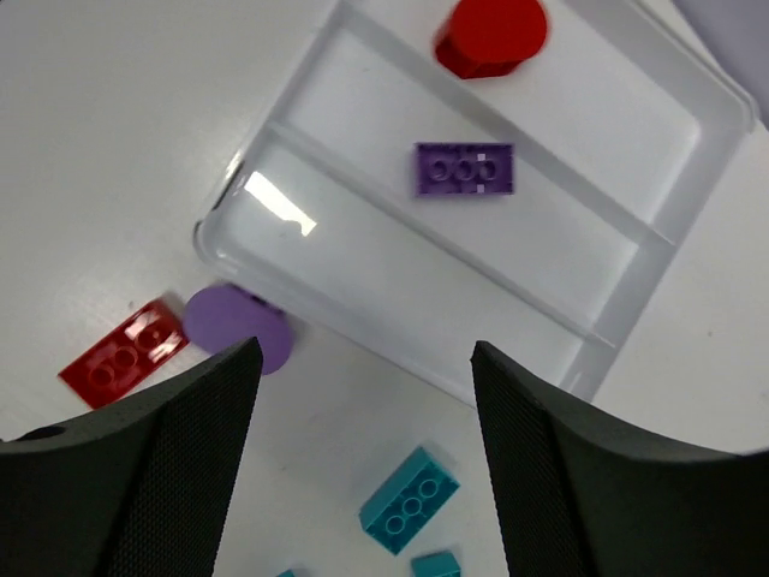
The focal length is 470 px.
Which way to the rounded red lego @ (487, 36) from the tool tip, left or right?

right

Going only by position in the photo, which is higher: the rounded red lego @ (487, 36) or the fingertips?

the rounded red lego @ (487, 36)

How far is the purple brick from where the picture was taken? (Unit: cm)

28.3

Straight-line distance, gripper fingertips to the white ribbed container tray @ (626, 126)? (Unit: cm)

28.5

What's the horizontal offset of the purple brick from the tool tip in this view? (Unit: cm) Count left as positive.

-4.4

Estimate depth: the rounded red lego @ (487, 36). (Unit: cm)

26.9

